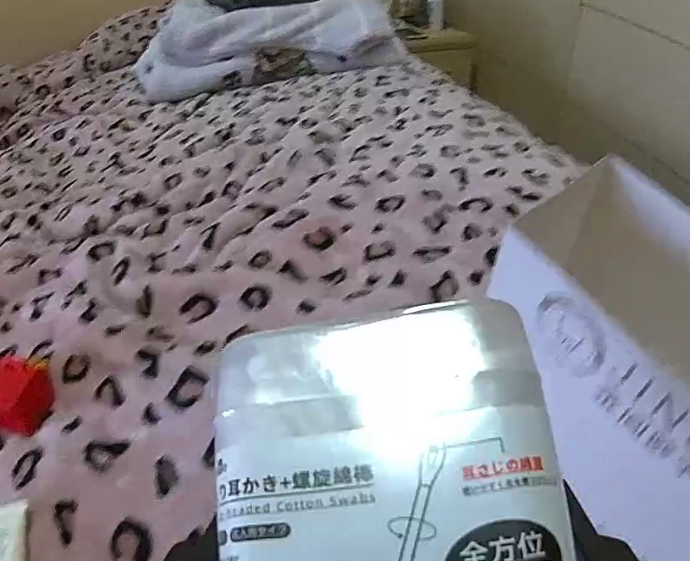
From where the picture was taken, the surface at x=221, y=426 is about 3.5 inches away.
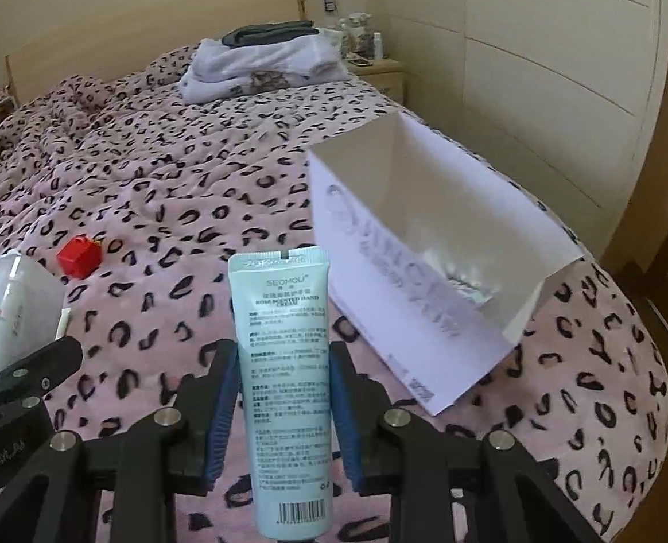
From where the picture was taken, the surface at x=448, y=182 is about 11.3 inches away.
